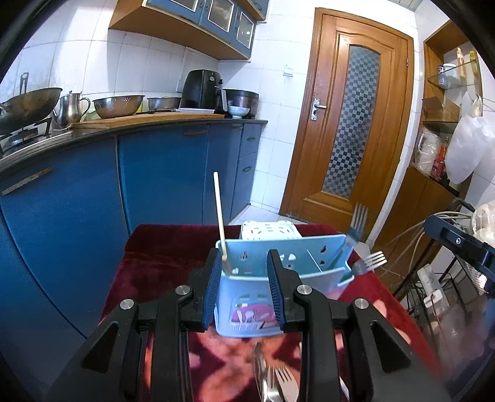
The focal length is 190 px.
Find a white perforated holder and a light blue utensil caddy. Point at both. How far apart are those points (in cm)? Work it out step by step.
White perforated holder: at (269, 230), depth ≈ 35.0 cm
Light blue utensil caddy: at (245, 288), depth ≈ 17.6 cm
Difference in the image plane ≈ 5.7 cm
Depth difference = 35.0 - 17.6 = 17.4 cm
Straight-line distance = √(difference in the image plane² + depth difference²) = √(5.7² + 17.4²) = 18.3 cm
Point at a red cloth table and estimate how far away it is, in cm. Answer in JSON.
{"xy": [161, 256], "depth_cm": 35.5}
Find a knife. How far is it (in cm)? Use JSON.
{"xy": [260, 365], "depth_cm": 18.6}
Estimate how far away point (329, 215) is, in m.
1.55
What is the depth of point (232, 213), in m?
1.47
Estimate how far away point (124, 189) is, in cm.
49.6
